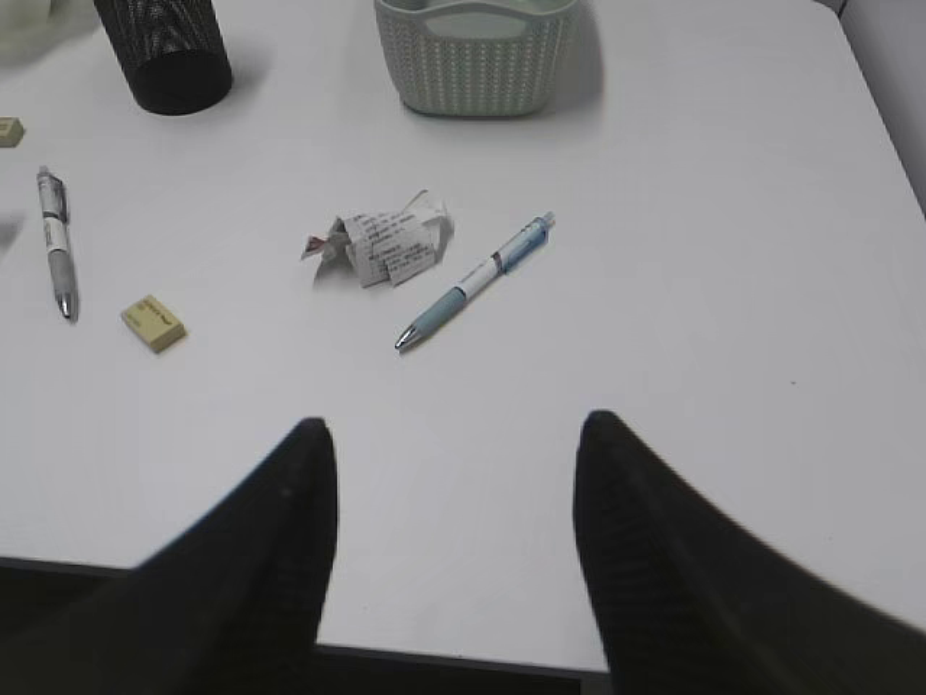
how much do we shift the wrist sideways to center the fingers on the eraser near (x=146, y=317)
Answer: Left 17.3 cm.
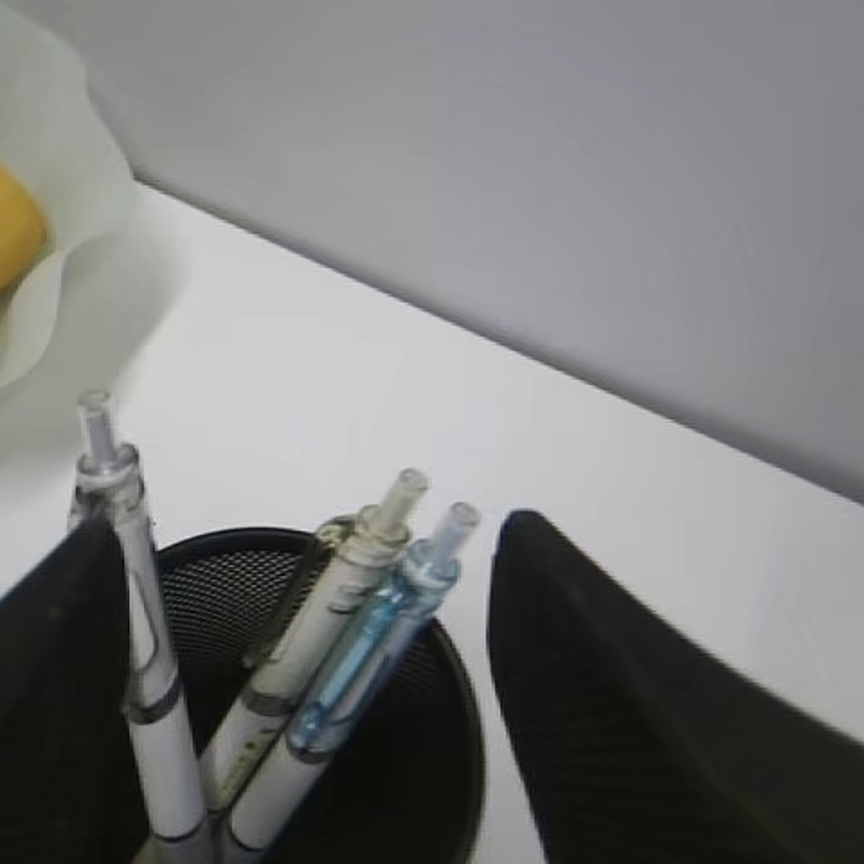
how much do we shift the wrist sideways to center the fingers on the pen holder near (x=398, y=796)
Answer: Right 1.8 cm.
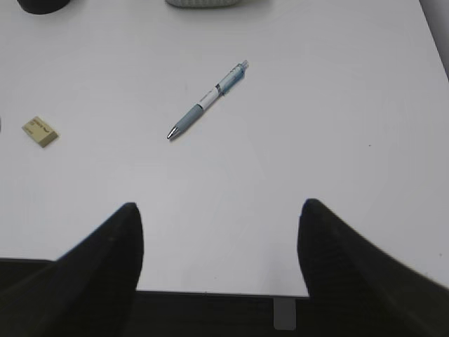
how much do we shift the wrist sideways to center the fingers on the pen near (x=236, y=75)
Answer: Right 2.2 cm.
